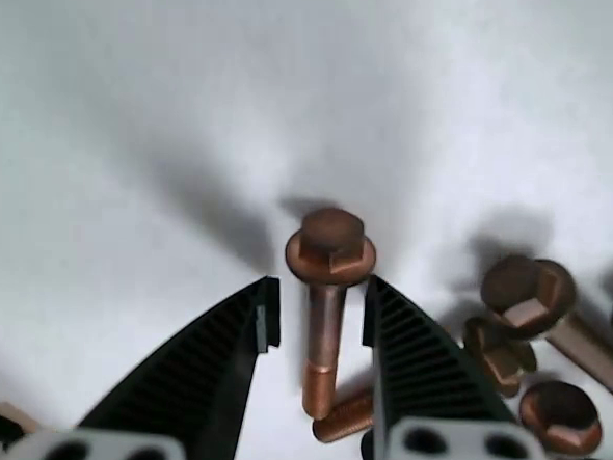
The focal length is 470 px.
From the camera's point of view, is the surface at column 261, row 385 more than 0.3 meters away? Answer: Nope
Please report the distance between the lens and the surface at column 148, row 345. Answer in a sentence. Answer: It's about 0.146 meters away.
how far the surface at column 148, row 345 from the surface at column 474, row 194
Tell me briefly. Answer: Just about 0.105 meters.
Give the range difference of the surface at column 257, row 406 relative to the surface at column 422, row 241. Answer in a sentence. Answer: The surface at column 257, row 406 is farther by 0.043 meters.
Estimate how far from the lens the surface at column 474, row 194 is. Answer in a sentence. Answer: It's 0.106 meters away.
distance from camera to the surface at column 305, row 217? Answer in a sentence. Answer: That's 0.110 meters.
